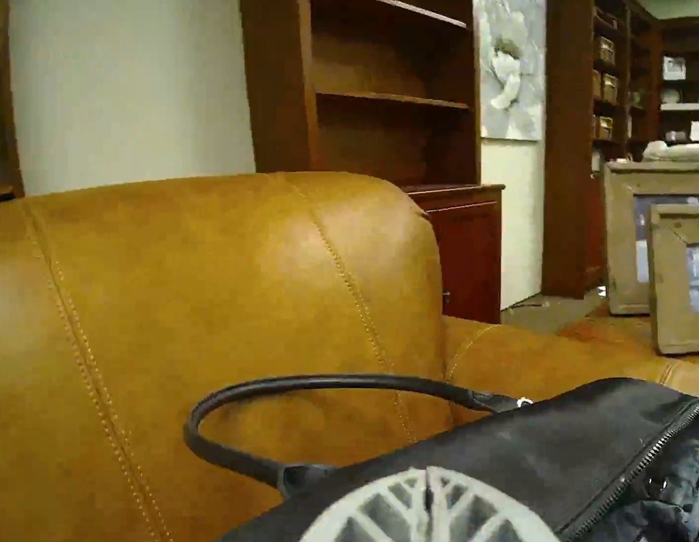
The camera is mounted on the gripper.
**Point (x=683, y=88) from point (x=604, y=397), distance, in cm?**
About 472.8 cm.

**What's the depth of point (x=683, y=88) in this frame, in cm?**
About 375.4 cm.

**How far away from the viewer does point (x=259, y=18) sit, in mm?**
About 1555 mm.

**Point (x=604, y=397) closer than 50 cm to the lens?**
Yes.

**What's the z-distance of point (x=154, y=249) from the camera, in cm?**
About 47.8 cm.

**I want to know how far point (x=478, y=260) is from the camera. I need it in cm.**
About 196.1 cm.

